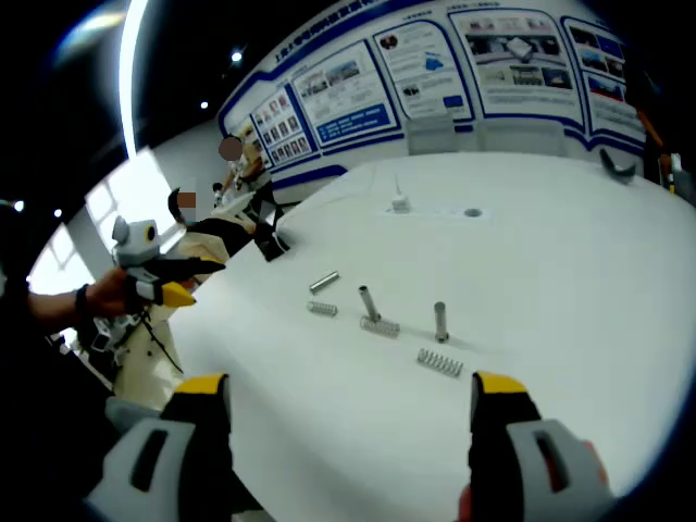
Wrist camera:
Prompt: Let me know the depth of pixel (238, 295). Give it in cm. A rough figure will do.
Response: 49

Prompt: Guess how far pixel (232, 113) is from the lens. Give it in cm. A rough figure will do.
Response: 294

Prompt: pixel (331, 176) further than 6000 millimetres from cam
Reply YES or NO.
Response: NO

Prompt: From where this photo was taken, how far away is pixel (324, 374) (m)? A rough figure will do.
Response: 0.26

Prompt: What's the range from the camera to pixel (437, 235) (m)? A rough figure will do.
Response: 0.41

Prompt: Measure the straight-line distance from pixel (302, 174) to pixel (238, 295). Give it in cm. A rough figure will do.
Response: 309

